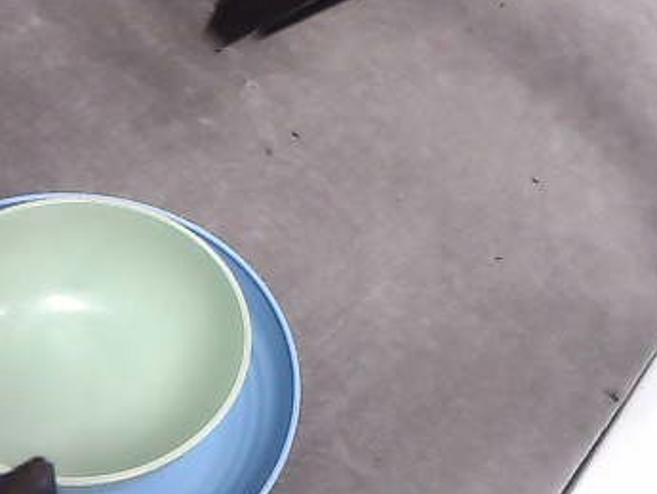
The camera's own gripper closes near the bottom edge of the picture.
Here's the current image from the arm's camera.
Sideways move to line up with the bowl at <75, 330>, please. Left: 14.9 centimeters.
Along the line the hand is pointing, how far ahead of the fingertips does the bowl at <75, 330> lie? 27.9 centimeters.
